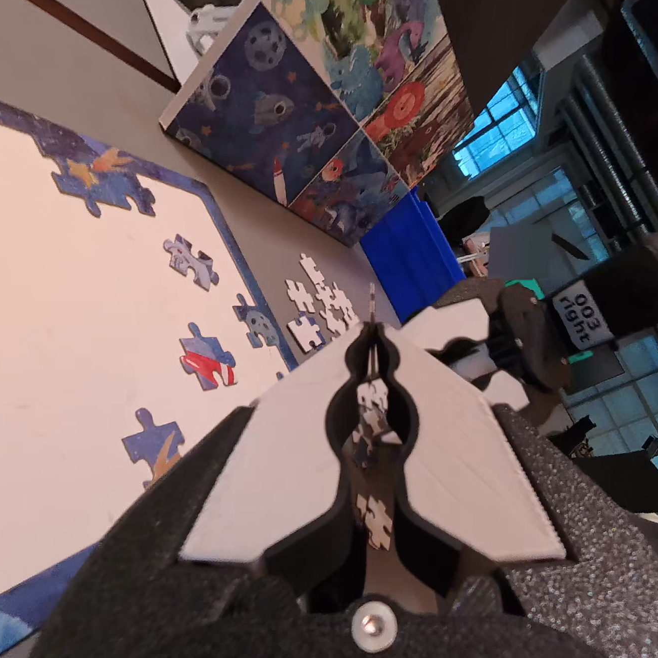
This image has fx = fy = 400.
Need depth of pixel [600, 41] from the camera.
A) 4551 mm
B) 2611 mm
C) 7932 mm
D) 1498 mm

A

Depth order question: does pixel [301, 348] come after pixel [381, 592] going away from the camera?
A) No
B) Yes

B

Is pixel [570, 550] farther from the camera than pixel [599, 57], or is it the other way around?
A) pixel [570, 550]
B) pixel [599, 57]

B

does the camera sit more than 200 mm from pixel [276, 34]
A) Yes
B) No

A

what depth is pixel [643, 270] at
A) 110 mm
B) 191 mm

B

